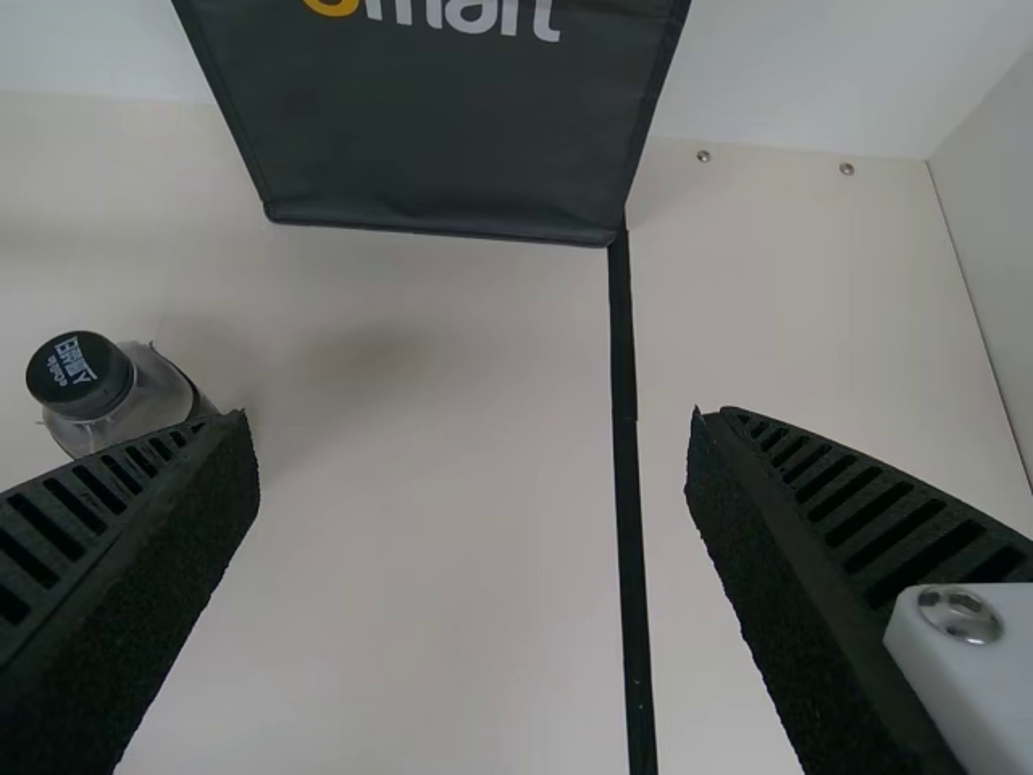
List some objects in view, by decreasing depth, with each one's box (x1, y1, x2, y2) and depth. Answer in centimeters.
black fabric storage bin: [173, 0, 689, 245], 43.0 cm
clear bottle with black cap: [26, 331, 215, 459], 28.4 cm

